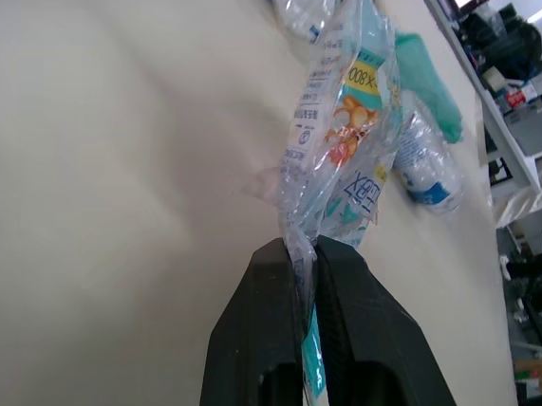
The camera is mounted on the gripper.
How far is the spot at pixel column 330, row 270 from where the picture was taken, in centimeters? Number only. 7.6
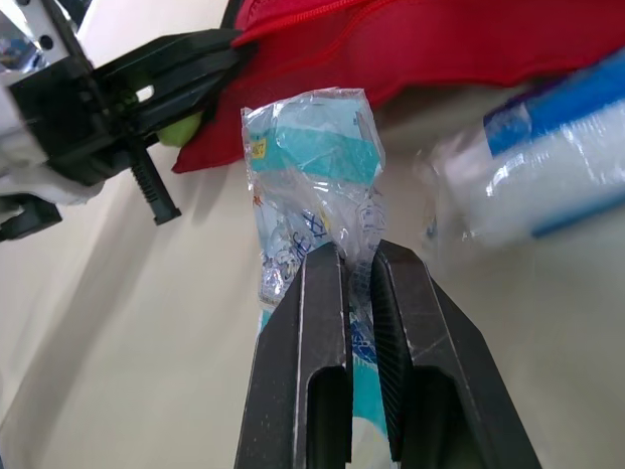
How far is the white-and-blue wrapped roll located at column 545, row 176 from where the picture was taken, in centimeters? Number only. 9.7
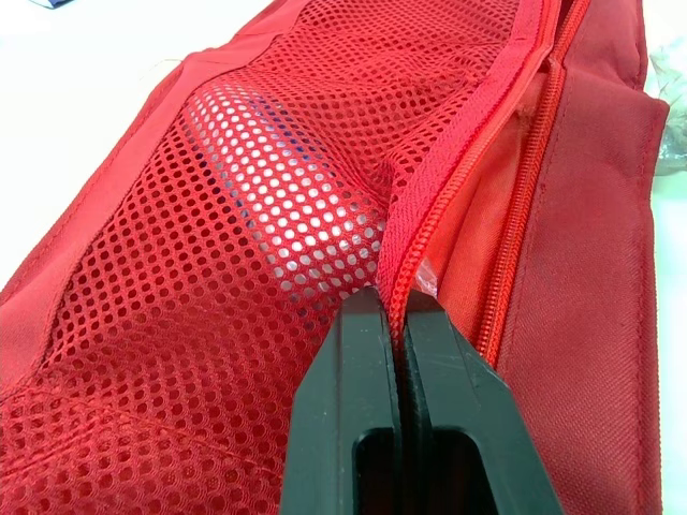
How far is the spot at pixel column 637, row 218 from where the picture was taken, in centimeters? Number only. 11.8
